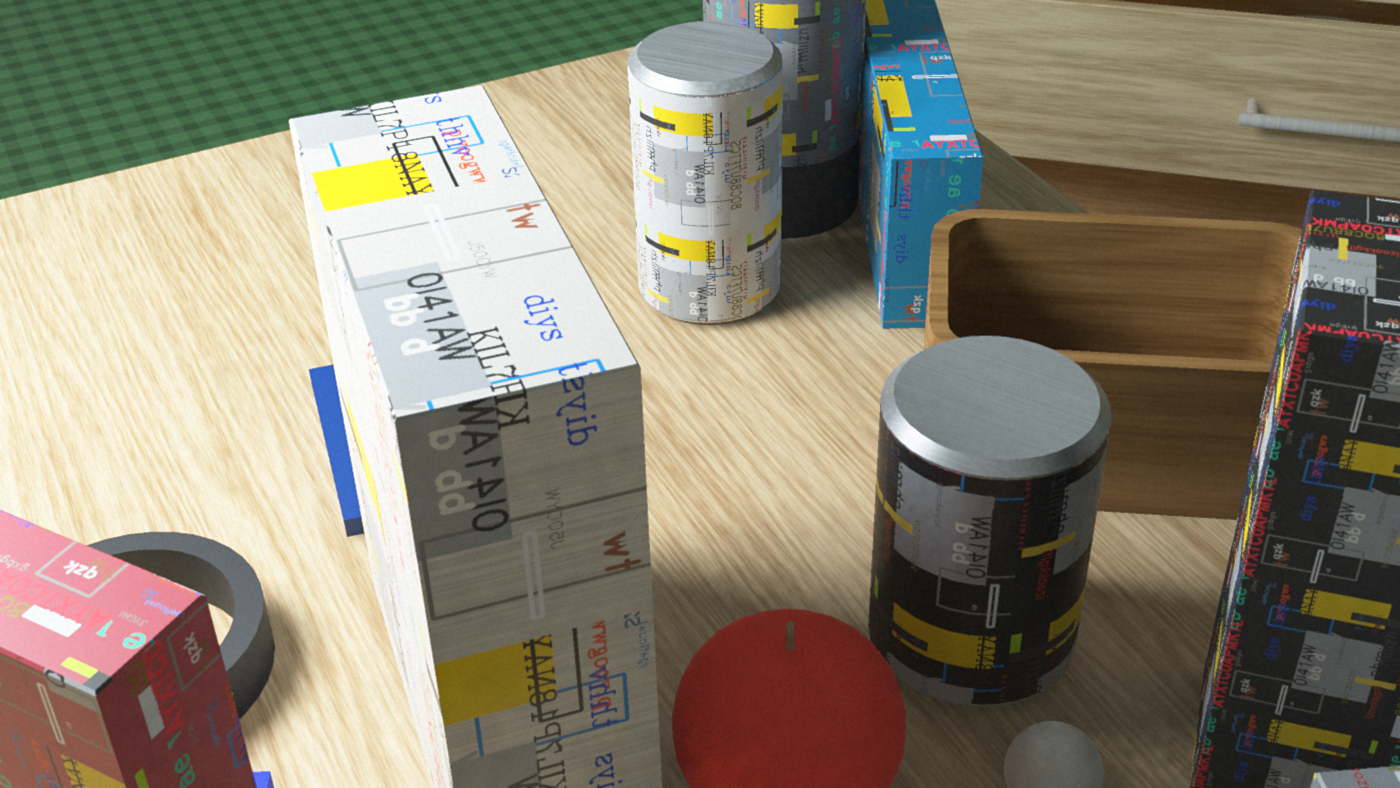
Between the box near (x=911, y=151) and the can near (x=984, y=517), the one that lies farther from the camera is the box.
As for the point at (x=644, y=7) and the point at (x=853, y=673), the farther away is the point at (x=644, y=7).
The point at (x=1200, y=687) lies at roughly 60 centimeters from the camera.
